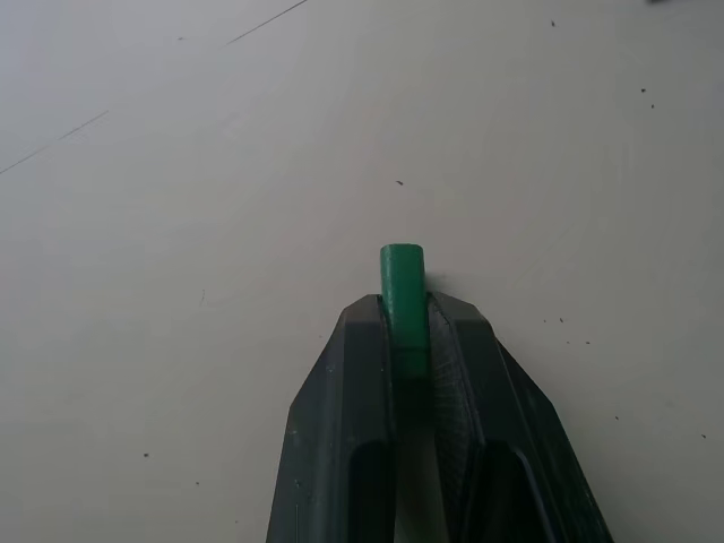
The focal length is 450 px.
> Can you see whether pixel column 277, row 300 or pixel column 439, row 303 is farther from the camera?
Pixel column 277, row 300
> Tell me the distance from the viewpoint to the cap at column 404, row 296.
9.2 cm
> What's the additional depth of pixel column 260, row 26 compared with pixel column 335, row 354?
9.0 cm
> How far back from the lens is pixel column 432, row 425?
9.0 cm
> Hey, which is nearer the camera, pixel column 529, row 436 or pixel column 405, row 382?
Pixel column 529, row 436
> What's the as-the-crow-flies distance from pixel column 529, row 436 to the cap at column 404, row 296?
3.9 cm
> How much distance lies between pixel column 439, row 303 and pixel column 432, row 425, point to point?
2.5 cm
